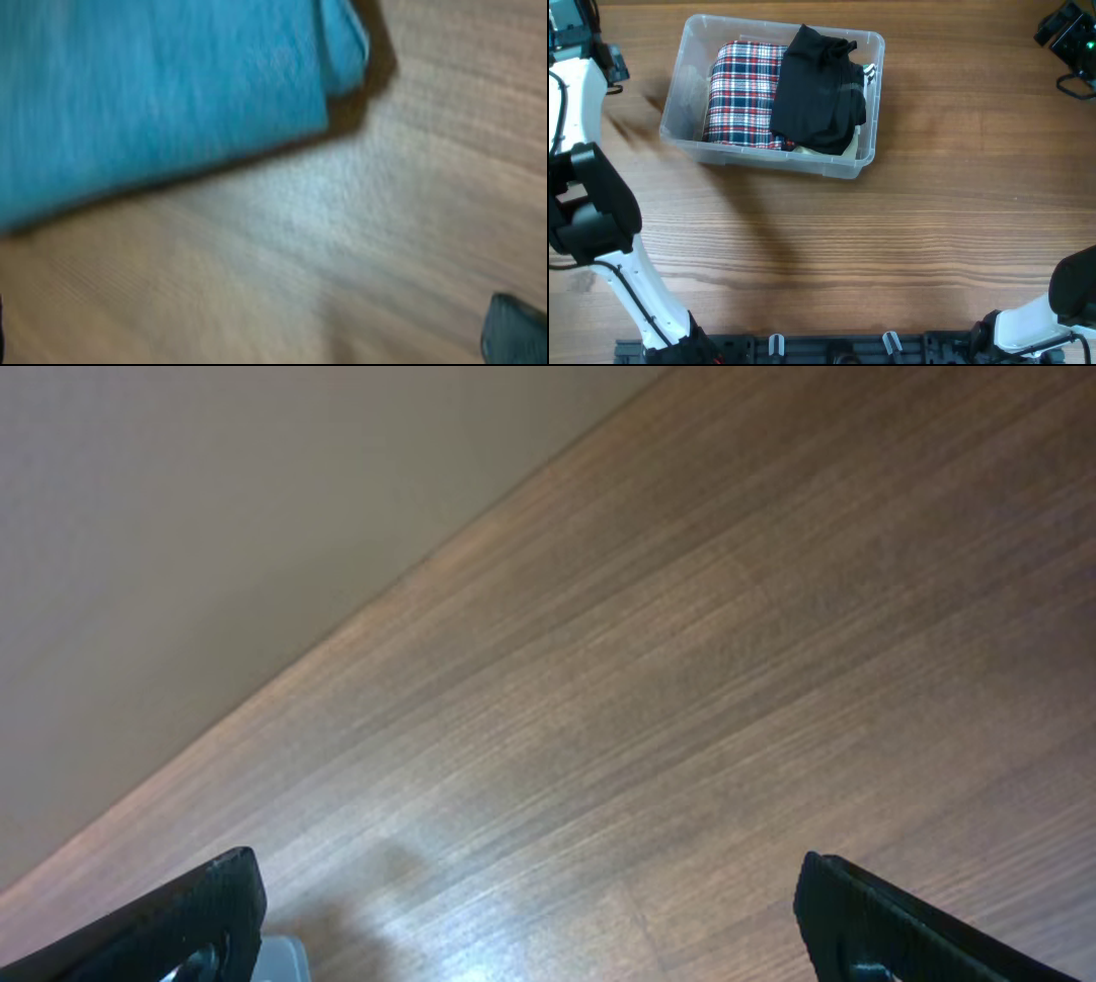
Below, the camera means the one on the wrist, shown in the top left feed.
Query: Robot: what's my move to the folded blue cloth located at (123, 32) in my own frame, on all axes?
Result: Left by 57 mm / up by 16 mm / forward by 156 mm.
